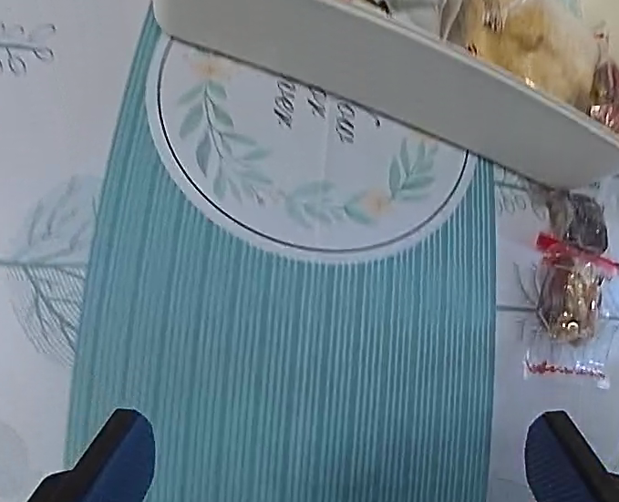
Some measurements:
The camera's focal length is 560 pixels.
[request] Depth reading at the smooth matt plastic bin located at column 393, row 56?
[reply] 26.5 centimetres
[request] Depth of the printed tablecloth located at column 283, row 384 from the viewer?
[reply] 27.5 centimetres
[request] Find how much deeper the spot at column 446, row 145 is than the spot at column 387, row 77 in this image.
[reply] 4.8 centimetres
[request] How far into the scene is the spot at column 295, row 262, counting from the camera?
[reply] 29.2 centimetres
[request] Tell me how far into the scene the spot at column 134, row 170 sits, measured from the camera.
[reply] 28.3 centimetres
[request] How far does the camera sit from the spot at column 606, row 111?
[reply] 30.2 centimetres
